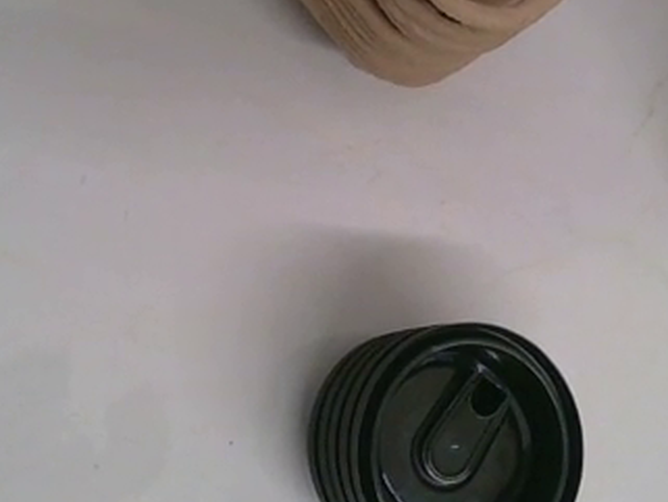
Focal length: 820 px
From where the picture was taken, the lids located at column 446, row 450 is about 326 mm away.
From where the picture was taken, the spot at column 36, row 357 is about 322 mm away.
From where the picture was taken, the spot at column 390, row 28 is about 309 mm away.
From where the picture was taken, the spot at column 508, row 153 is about 408 mm away.
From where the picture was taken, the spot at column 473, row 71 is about 408 mm away.
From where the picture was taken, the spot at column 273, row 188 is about 364 mm away.
